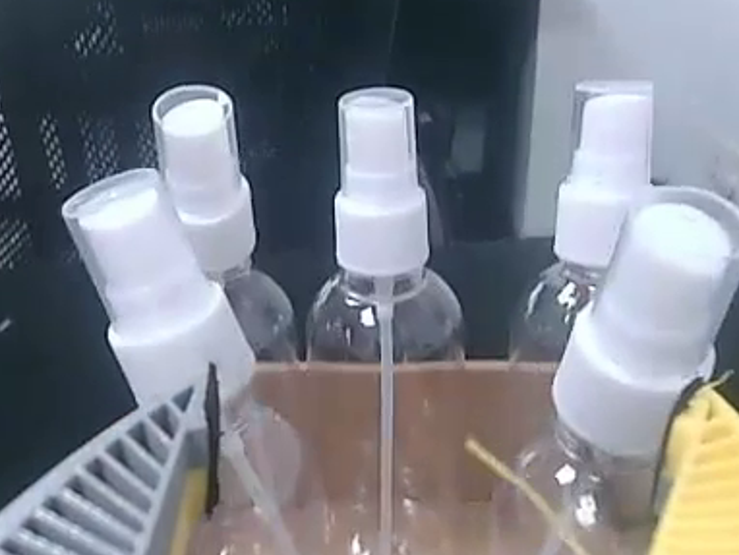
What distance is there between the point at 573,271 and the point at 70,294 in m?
0.300

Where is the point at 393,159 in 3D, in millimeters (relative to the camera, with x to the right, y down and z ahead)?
(6, -27, 202)

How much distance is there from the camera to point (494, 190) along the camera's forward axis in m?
1.627

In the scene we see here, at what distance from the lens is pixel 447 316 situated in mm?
228

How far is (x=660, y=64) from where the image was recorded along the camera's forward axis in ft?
5.495

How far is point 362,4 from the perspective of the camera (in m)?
0.384

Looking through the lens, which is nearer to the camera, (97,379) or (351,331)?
(351,331)

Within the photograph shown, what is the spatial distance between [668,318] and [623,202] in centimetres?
7.0

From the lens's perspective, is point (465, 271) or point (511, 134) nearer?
point (465, 271)

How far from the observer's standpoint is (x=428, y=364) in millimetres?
229

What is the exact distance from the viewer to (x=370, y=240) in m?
0.208

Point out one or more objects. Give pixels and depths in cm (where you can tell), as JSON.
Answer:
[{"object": "clear bottles", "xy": [382, 321]}, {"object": "brown box wall", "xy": [484, 395], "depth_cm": 25.0}]

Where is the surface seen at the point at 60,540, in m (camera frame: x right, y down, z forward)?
(-0.034, 0.029, 0.095)

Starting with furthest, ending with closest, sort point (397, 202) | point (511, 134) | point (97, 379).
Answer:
1. point (511, 134)
2. point (97, 379)
3. point (397, 202)

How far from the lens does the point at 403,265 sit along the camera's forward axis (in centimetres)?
21.3

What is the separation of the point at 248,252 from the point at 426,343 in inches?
1.99

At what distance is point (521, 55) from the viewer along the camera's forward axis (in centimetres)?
151.2

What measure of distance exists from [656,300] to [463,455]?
0.465 ft
